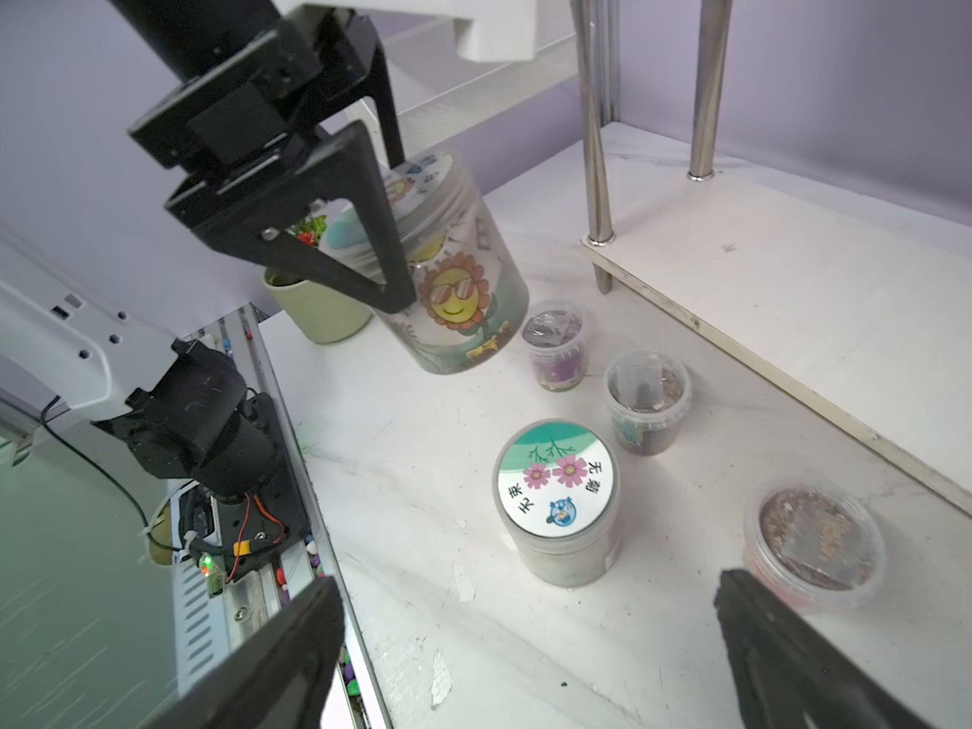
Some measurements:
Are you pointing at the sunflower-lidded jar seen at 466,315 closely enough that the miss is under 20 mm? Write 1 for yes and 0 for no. 0
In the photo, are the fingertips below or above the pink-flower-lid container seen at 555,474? below
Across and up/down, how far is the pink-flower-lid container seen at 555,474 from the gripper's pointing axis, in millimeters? right 17 mm, down 95 mm
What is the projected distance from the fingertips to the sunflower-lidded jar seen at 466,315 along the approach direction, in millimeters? around 139 mm
